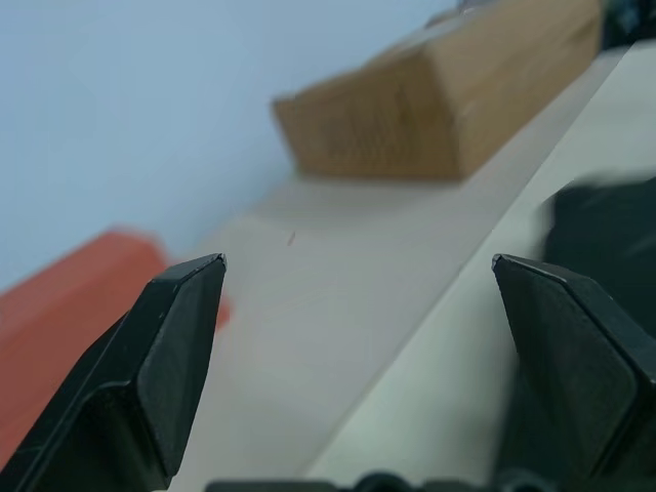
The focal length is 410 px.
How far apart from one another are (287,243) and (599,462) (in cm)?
36.7

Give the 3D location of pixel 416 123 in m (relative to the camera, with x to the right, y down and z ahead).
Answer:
(0.087, -0.124, 0.398)

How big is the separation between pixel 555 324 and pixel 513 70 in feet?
1.422

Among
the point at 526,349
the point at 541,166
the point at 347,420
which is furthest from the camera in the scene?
the point at 541,166

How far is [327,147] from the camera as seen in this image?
0.512 m

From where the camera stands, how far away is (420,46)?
0.353m

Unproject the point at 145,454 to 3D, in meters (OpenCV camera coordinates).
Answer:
(-0.029, 0.032, 0.063)

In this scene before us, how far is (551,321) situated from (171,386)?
0.071m

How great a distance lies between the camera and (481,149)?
0.402 metres

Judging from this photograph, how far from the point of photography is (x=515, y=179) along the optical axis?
360 mm

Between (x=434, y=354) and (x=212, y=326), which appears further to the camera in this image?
(x=434, y=354)

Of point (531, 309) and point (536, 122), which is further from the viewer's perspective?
point (536, 122)

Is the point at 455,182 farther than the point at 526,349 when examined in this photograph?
Yes

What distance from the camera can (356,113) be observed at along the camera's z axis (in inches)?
17.44

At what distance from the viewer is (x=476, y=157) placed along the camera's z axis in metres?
0.399

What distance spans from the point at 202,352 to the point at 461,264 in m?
0.226

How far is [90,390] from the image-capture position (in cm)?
5.6

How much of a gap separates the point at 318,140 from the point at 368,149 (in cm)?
8.5

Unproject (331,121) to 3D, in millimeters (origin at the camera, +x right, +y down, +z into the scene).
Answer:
(4, -151, 479)

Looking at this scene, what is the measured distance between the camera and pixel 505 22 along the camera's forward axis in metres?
0.412

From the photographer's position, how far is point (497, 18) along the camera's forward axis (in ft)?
1.319

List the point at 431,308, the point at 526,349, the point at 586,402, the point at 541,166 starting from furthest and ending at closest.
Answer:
the point at 541,166, the point at 431,308, the point at 526,349, the point at 586,402

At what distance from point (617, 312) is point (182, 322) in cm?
7.5
